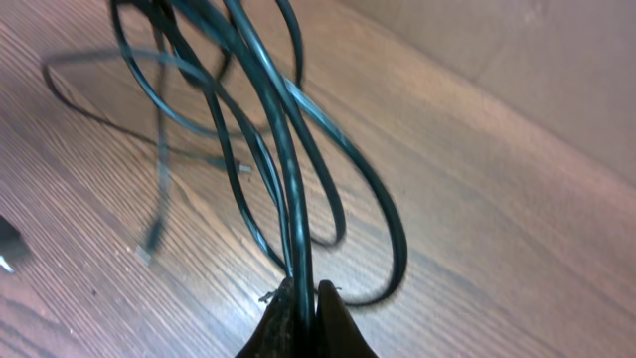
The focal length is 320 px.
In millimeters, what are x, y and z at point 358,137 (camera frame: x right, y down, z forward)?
(54, -49, 403)

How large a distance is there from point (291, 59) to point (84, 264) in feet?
1.122

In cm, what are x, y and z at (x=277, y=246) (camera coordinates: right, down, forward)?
(-3.9, 7.1, 33.6)

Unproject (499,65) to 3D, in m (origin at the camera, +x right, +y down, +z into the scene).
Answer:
(0.245, -0.149, 0.426)

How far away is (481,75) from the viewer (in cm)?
45.0

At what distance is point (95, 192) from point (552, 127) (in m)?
0.571

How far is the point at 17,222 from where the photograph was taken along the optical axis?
321 millimetres

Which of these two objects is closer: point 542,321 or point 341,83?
point 542,321

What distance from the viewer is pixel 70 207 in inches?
13.07

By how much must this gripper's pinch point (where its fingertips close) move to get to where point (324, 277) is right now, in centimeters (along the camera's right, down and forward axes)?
(0.9, 6.7, 23.1)

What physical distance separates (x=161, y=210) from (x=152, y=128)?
0.105 meters

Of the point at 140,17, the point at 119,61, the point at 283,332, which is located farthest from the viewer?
the point at 140,17

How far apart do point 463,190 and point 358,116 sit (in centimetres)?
15.7

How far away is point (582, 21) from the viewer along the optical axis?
0.341m

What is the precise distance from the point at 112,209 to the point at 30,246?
78mm

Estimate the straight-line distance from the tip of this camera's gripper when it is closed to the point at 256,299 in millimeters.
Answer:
239

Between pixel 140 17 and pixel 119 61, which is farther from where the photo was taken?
pixel 140 17

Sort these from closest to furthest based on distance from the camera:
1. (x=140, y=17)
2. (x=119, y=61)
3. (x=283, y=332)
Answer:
(x=283, y=332) → (x=119, y=61) → (x=140, y=17)

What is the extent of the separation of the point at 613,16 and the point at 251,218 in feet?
1.383

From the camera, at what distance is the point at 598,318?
1.101 ft

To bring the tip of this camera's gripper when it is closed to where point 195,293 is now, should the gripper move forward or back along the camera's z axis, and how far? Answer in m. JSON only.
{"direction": "forward", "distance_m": 0.214}

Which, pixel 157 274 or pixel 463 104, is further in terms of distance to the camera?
pixel 463 104

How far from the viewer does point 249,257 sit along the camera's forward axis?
12.91 inches

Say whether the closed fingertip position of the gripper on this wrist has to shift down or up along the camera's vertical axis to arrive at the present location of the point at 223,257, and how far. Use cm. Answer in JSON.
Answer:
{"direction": "down", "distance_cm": 4.6}

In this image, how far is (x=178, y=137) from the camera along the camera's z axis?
0.378 m

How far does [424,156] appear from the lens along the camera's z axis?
0.401 meters

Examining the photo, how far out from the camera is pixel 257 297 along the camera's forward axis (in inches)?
12.31
